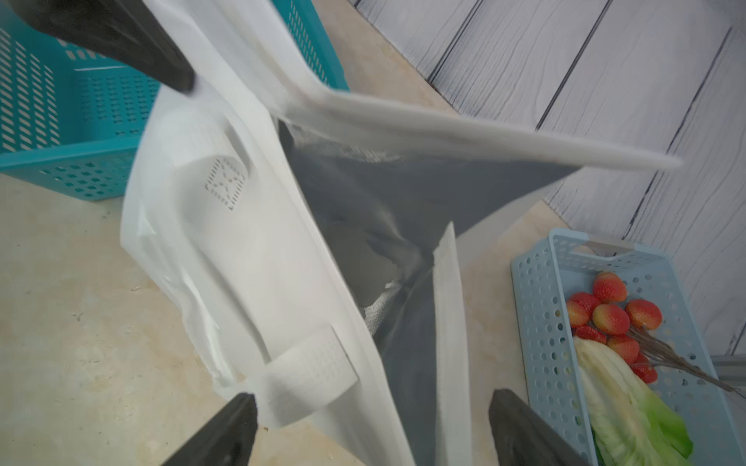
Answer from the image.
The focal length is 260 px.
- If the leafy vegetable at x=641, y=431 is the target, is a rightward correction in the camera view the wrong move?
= no
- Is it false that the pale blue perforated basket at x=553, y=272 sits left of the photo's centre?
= yes
